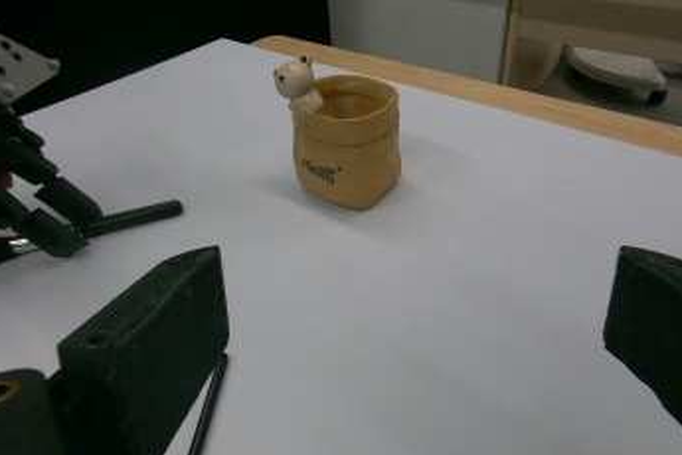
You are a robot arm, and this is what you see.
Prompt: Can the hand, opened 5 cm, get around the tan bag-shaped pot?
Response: No

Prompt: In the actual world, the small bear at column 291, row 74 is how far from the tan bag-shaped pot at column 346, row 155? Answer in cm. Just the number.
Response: 6.4

